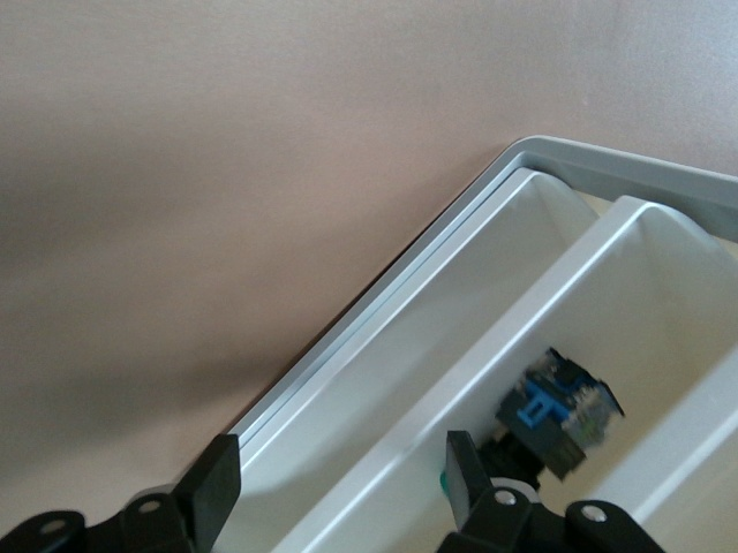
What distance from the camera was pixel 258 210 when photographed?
0.20m

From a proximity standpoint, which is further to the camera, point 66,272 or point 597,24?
point 597,24

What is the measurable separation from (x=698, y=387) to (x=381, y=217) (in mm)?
150

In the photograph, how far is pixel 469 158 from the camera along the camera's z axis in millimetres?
236

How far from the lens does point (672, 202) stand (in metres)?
0.17

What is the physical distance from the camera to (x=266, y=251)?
21.3 cm

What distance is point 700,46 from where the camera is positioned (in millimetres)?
267

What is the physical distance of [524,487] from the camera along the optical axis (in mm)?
151

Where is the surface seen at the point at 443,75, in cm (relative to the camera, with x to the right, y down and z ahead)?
(3.3, -9.7, 21.0)

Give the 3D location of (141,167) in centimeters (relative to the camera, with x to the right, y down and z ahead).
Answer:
(-9.1, -4.5, 17.5)

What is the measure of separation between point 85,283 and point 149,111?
0.252ft

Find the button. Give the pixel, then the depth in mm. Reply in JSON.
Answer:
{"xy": [551, 413], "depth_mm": 173}

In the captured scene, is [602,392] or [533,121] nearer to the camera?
[602,392]

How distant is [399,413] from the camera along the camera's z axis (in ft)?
0.86

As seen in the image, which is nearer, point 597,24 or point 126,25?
point 126,25

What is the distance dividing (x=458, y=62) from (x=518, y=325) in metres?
0.13

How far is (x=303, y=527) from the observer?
0.17m

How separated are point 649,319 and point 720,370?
0.07 meters
